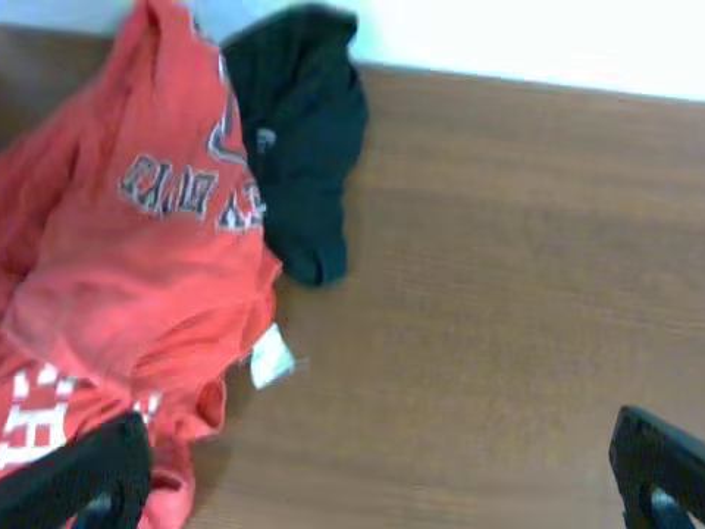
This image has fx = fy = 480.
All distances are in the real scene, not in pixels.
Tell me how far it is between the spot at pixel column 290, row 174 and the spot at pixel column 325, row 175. 2.9cm
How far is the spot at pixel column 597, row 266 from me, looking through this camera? 38.5cm
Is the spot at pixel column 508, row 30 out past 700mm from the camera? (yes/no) no
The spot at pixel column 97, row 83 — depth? 41.8cm
